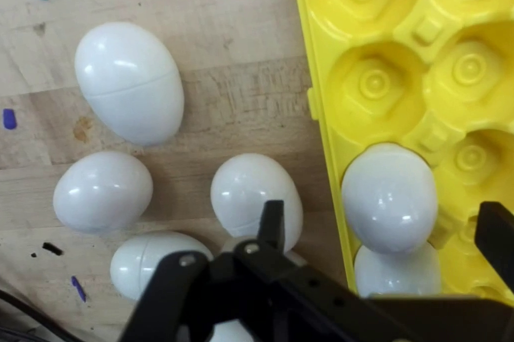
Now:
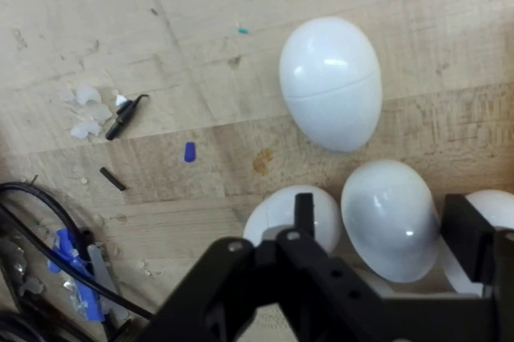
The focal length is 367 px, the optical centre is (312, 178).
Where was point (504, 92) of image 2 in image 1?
[282, 66]
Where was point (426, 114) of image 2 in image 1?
[221, 85]
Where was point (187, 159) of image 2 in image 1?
[8, 126]
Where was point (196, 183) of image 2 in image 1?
[21, 151]
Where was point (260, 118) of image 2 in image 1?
[73, 86]
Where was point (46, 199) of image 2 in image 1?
out of view
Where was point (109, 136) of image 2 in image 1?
out of view
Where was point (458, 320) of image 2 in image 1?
on the gripper
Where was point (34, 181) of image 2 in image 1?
out of view
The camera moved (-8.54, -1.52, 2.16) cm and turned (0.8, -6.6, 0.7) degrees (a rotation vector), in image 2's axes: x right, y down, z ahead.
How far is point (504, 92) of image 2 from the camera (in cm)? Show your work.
In image 1: (282, 66)
Lens distortion: small
Without the rotation = (282, 66) rotated by (-0.8, 6.6, -0.7) degrees = (323, 72)
Shift in x = 323 - 504 = -181 px
Pixels from centre = 323 - 312 = 11 px
Depth = (focal length × move right - pixels from centre × move ahead) / shift = (367 × (-8.54) - 11 × 2.16) / (-181) = (-3134.18 - 23.76) / (-181) = -3157.94 / (-181) = 17.4 cm
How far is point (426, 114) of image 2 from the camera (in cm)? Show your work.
In image 1: (221, 85)
Lens distortion: small
Without the rotation = (221, 85) rotated by (-0.8, 6.6, -0.7) degrees = (264, 93)
Shift in x = 264 - 426 = -162 px
Pixels from centre = 264 - 312 = -48 px
Depth = (focal length × move right - pixels from centre × move ahead) / shift = (367 × (-8.54) - (-48) × 2.16) / (-162) = (-3134.18 - (-103.68)) / (-162) = -3030.5 / (-162) = 18.7 cm
